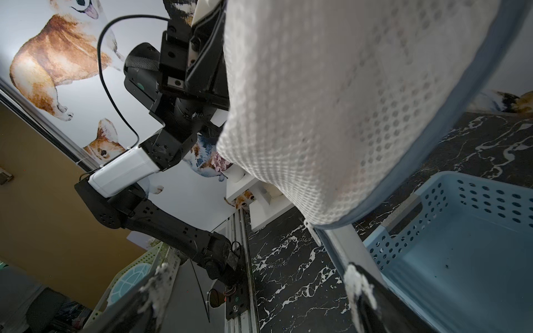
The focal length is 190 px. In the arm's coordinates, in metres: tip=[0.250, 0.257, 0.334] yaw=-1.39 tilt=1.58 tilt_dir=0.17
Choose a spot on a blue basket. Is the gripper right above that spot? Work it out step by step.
Blue basket: pixel (456, 261)
Where the gripper would land: below the image
Gap right in the image ≈ 0.172 m
Gap up in the image ≈ 0.146 m
Image right, in the arm's axes = (cos(yaw), sin(yaw)) = (cos(-1.39), sin(-1.39)) = (0.180, -0.984)
Image up, in the arm's axes = (-sin(yaw), cos(yaw)) = (0.984, 0.180)
Move = gap right * image right + gap up * image up = 0.172 * (0.180, -0.984) + 0.146 * (0.984, 0.180) = (0.175, -0.143) m
Target = tip + move = (0.250, 0.257) + (0.175, -0.143) = (0.425, 0.114) m
Length of the move = sqrt(0.175^2 + (-0.143)^2) = 0.226 m
Lined up (within 0.02 m)? 0.226 >= 0.02, so no
